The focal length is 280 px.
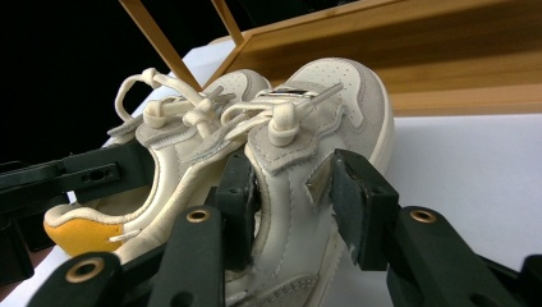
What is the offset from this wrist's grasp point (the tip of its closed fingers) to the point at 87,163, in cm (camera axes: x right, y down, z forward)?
(-8.9, -0.2, 0.8)

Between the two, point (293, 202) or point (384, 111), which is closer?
point (293, 202)

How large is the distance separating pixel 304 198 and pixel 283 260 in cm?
2.0

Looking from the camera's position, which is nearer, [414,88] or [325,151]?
[325,151]

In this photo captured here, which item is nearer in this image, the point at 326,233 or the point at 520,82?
the point at 326,233

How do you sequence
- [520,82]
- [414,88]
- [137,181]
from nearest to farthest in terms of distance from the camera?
[137,181]
[520,82]
[414,88]

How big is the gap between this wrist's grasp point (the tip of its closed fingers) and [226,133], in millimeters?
31

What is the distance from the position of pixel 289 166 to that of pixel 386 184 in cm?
3.0

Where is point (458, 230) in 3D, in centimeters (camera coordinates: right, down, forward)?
(10.9, 4.5, 16.0)

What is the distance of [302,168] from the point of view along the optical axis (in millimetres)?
93

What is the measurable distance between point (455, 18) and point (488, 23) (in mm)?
34

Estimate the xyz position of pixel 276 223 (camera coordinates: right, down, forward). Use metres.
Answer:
(0.002, 0.022, 0.086)

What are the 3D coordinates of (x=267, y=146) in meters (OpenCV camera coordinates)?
(-0.001, -0.002, 0.094)

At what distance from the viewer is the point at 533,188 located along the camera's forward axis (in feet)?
0.52

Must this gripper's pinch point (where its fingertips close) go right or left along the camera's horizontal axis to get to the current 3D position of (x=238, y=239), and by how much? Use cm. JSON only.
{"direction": "left", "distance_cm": 1.7}

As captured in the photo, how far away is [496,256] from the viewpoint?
0.14m

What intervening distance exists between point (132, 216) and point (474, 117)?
23.4cm

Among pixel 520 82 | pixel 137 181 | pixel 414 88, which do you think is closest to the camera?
pixel 137 181

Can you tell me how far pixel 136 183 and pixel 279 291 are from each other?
0.08 meters

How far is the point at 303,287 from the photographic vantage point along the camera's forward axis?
8.9 centimetres

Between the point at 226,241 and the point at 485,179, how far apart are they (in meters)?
0.18

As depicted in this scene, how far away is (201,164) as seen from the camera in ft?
0.35

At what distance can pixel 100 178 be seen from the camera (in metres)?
0.12

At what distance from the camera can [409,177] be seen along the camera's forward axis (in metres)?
0.20

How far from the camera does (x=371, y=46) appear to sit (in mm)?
312

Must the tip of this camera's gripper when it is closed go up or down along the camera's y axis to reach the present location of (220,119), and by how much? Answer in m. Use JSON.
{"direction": "up", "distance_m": 0.023}

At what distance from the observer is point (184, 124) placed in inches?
5.24
